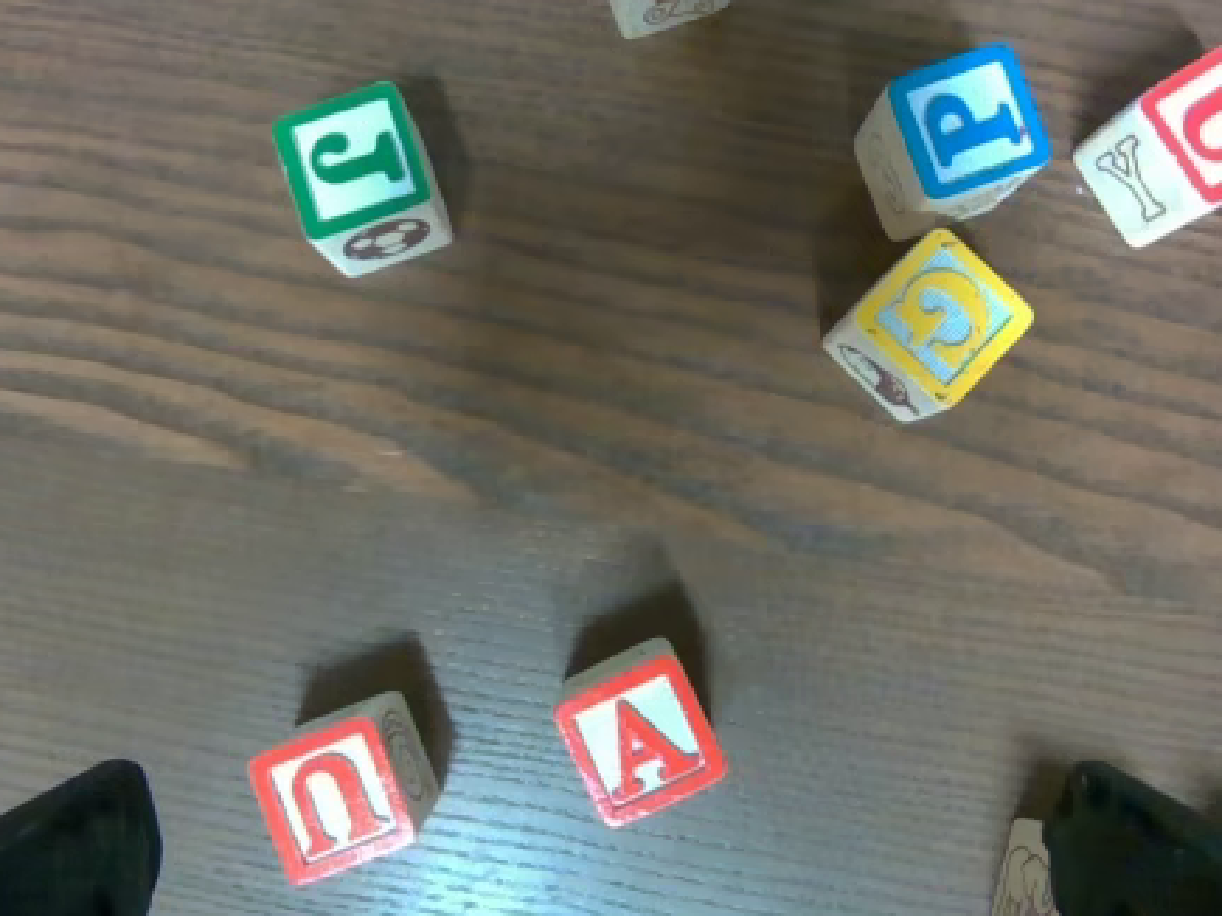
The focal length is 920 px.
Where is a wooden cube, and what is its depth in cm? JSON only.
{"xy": [939, 321], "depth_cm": 20.0}
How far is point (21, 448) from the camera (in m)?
0.23
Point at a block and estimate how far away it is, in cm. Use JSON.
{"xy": [1214, 127], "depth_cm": 20.1}
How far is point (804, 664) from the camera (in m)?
0.23
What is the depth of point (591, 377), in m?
0.23
